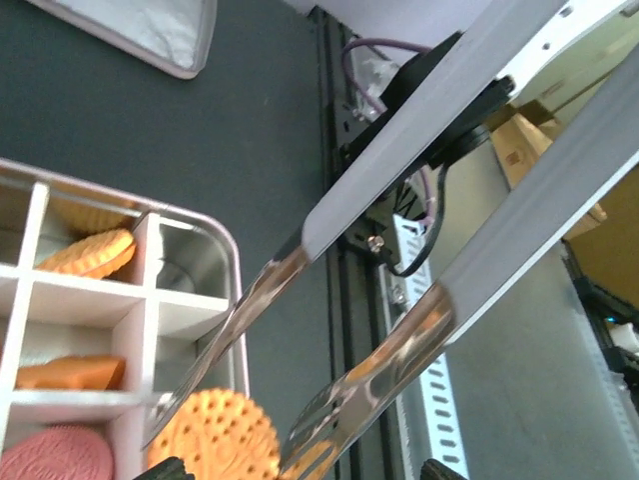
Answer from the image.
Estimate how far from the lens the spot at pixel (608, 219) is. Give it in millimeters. 3233 mm
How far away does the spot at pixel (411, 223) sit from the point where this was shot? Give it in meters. 0.466 m
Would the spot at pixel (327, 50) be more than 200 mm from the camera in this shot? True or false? true
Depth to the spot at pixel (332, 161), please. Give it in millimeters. 430 mm
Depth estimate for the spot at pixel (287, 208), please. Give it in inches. 14.0 in
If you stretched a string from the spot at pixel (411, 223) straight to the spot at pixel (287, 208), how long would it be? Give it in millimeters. 166 mm
